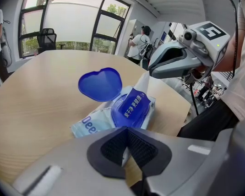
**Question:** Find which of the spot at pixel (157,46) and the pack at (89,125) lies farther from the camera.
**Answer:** The spot at pixel (157,46) is more distant.

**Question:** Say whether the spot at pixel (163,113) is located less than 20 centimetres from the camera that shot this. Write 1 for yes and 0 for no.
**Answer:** 0

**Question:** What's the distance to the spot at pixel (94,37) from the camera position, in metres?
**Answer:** Somewhere near 1.920 metres.

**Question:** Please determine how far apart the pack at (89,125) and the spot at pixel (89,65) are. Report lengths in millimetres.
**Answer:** That's roughly 379 millimetres.

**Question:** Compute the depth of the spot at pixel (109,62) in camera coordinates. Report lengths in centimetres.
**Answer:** 52.1 centimetres or so.

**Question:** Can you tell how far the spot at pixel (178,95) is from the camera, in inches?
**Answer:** 17.6 inches, roughly.

